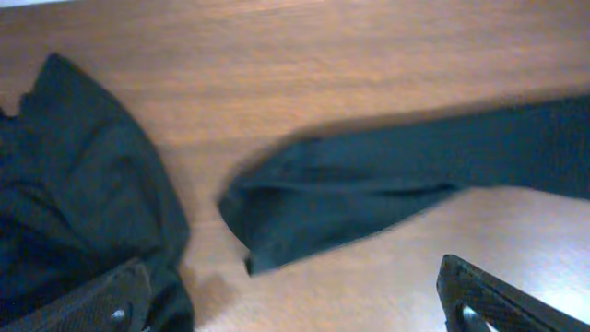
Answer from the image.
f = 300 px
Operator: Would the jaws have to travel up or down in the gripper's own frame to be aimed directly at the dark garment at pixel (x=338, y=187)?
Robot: down
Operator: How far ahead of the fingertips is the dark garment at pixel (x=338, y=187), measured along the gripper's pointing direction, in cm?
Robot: 15.9
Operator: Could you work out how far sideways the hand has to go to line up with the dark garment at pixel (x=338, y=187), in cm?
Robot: right 3.8
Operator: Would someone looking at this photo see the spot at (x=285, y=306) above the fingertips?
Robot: no
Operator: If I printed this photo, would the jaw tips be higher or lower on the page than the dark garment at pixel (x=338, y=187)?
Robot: lower
